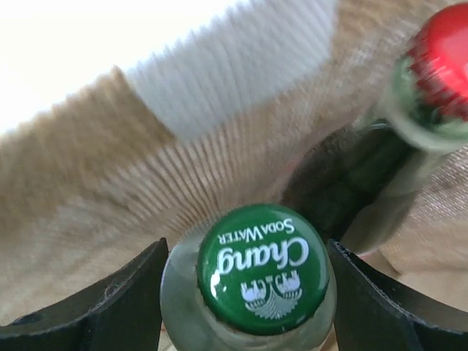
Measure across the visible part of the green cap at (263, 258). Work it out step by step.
Physical size ≈ 3.7 cm
Opposite edges: (263, 204), (263, 335)
Apparent size = 335 − 204 = 131 px
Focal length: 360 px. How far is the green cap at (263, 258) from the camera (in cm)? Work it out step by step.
Distance from the camera = focal length × physical size / apparent size = 360 × 3.7 / 131 = 10.2 cm
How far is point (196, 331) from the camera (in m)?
0.119
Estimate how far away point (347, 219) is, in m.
0.134
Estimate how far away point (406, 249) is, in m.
0.226
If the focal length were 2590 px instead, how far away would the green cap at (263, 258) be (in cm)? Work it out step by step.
Distance from the camera = focal length × physical size / apparent size = 2590 × 3.7 / 131 = 73.2 cm
